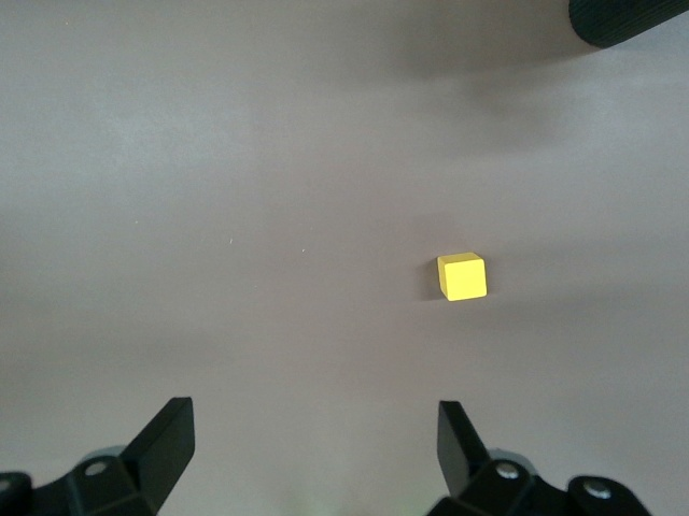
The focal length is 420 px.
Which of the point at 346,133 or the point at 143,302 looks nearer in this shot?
the point at 346,133

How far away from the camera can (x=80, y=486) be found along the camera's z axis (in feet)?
0.345

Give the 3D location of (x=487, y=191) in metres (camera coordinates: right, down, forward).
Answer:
(0.184, -0.089, 0.546)

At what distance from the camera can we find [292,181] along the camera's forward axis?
21.57 inches

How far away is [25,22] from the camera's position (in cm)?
51.3

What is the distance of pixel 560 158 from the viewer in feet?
1.758

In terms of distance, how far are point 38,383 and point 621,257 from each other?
33.71 inches

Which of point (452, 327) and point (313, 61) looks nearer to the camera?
point (313, 61)

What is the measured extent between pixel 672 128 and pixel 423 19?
34.5cm

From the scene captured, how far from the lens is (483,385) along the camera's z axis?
603 mm

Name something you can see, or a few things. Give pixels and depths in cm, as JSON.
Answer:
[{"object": "block", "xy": [462, 276], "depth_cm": 52.4}]

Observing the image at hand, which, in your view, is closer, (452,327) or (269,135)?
(269,135)

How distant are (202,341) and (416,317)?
30.6 cm

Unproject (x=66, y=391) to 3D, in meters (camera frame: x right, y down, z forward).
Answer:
(-0.420, 0.198, 0.617)

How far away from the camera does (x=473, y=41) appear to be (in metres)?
0.509

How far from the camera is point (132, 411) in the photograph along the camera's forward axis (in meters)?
0.622

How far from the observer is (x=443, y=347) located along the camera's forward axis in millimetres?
592

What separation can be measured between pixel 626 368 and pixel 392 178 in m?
0.433
